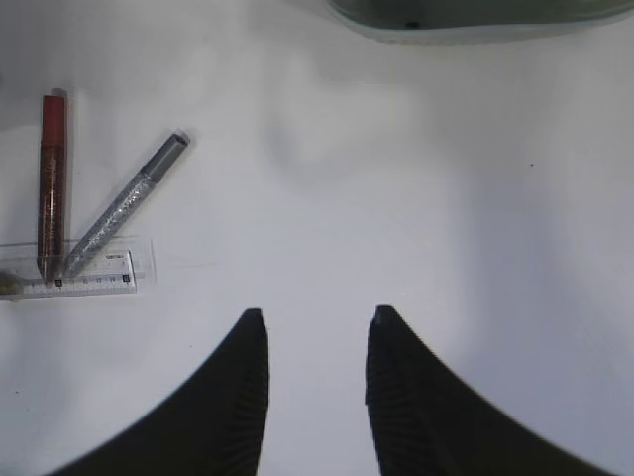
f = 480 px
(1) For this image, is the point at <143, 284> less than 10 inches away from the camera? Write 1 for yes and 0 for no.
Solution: 0
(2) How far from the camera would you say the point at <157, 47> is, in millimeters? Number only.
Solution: 310
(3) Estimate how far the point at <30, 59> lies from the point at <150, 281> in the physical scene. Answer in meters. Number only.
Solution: 0.168
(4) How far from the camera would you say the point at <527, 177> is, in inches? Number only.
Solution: 11.3
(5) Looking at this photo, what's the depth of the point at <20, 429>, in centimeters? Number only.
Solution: 37.8
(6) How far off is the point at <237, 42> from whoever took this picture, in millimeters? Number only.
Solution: 301
